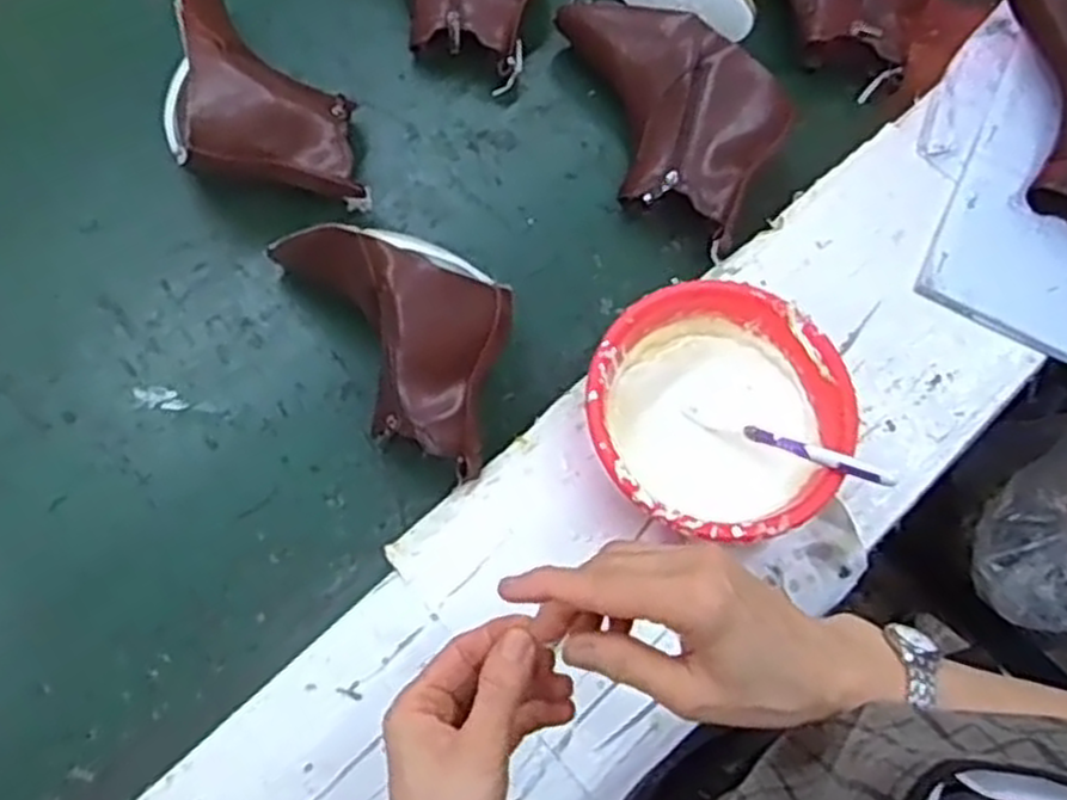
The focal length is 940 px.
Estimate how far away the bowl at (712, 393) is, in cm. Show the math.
Opposite edges: (585, 414), (860, 414)
True size ≈ 20.3 cm
Apparent size = 860 - 585 = 275 px
Distance from the camera = focal length · true size / apparent size = 940 · 20.3 / 275 = 69.4 cm
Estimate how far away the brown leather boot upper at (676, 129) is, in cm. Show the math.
Opposite edges: (555, 15), (774, 153)
True size ≈ 23.1 cm
Apparent size = √((774 - 555)² + (153 - 15)²) = 259 px
Distance from the camera = focal length · true size / apparent size = 940 · 23.1 / 259 = 83.8 cm
